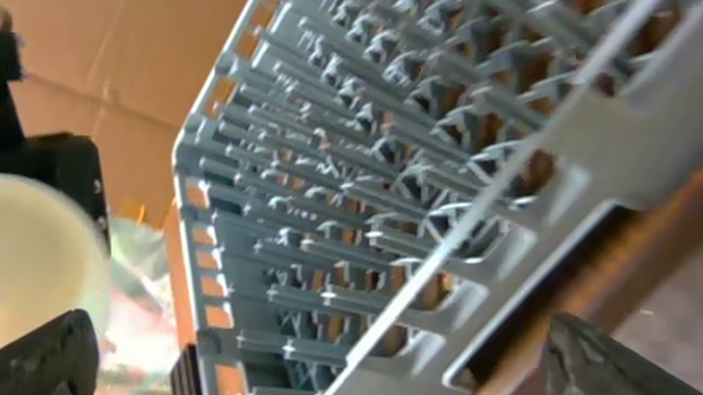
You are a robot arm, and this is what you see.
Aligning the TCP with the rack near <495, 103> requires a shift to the right.
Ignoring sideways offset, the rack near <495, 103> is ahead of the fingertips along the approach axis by 0.20 m.
